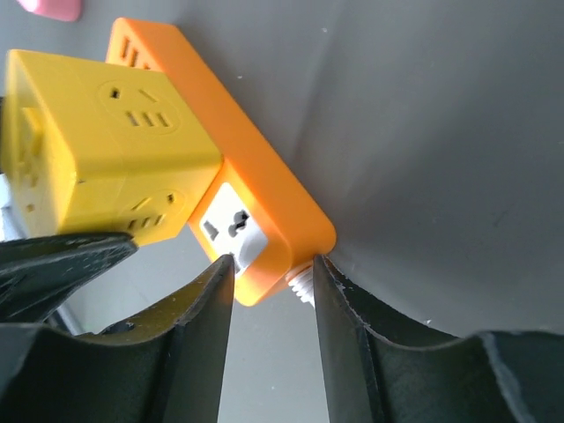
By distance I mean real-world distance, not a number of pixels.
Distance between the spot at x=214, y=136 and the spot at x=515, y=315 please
13.2 cm

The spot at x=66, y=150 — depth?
10.4 cm

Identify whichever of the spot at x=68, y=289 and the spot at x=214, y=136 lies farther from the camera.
the spot at x=214, y=136

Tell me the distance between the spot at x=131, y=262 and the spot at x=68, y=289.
18.4 cm

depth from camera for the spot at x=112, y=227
13.4 cm

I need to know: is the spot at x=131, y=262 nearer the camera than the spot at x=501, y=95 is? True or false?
false

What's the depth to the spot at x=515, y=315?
11.4 cm

